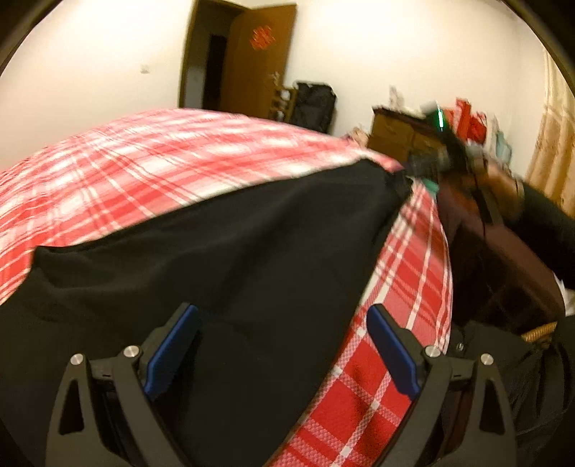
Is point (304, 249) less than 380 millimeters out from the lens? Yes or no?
yes
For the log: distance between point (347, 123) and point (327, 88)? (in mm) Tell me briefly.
Just about 445 millimeters.
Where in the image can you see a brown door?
(259, 61)
